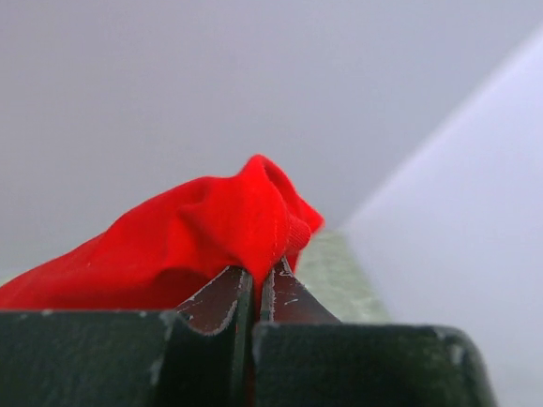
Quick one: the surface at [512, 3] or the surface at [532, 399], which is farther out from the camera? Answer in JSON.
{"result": "surface at [532, 399]"}
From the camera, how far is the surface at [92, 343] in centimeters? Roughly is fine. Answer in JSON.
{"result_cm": 3}
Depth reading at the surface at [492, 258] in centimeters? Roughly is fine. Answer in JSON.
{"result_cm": 76}
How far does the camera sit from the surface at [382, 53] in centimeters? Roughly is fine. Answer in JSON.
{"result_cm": 56}
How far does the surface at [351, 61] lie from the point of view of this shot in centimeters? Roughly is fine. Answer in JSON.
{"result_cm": 54}
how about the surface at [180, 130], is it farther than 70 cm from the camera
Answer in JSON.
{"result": false}
